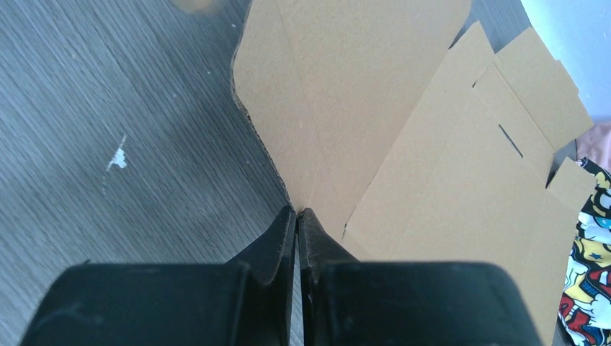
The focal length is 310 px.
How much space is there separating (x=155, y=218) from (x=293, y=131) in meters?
0.116

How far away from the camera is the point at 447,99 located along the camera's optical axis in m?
0.345

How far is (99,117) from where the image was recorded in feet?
0.592

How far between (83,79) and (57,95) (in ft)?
0.054

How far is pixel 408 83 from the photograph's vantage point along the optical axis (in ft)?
1.041

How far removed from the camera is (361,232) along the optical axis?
256mm

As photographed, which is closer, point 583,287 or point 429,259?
point 429,259

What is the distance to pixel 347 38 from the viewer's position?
28.7 cm

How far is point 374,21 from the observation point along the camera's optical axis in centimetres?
30.9

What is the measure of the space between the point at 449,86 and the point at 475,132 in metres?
0.062

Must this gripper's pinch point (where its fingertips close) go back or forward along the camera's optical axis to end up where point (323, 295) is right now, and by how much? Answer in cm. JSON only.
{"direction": "back", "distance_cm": 10.8}

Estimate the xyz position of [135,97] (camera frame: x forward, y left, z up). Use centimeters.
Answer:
(19.2, 10.3, 4.9)

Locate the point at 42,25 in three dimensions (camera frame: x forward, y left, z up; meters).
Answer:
(0.174, 0.147, 0.086)

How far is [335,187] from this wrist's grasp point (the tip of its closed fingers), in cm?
10.8

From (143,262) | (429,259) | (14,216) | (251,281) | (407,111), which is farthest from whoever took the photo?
(407,111)

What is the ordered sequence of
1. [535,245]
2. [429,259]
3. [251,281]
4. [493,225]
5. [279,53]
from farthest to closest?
1. [535,245]
2. [493,225]
3. [429,259]
4. [279,53]
5. [251,281]

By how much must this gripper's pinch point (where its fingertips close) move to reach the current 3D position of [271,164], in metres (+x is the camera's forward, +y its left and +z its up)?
(0.079, 0.019, 0.027)

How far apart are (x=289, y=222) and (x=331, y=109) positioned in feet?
0.539

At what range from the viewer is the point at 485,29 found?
0.417m

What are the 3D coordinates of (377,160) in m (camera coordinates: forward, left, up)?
(0.279, -0.068, 0.015)

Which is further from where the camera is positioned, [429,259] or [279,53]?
[429,259]

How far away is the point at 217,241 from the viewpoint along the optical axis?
0.202m

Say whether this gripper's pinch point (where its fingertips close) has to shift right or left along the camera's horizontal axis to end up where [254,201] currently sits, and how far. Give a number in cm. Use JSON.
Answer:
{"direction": "left", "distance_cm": 3.0}

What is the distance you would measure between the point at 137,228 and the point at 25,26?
0.416ft

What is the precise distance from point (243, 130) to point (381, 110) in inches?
5.44

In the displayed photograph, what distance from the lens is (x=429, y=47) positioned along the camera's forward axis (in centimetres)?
34.4

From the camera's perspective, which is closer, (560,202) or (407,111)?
(407,111)
